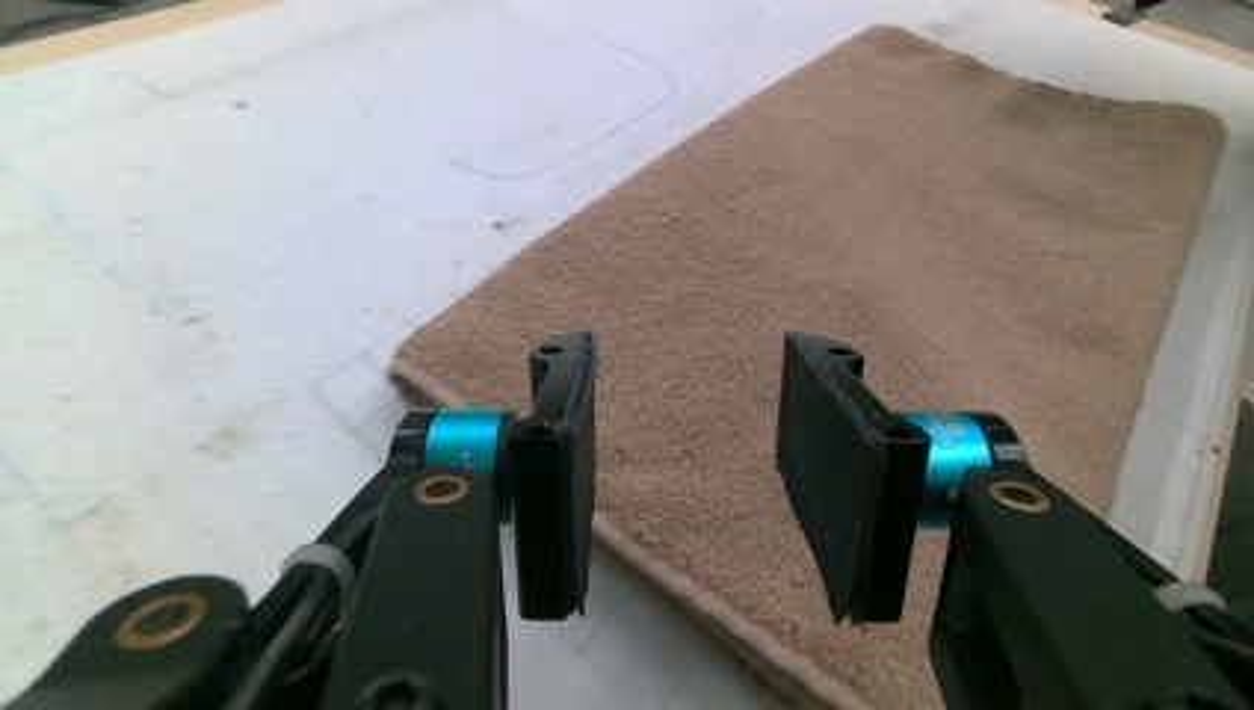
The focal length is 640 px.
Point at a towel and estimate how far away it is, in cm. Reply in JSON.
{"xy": [947, 252], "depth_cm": 27.5}
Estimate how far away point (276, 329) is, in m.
0.218
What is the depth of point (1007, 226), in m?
0.288
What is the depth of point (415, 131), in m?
0.303
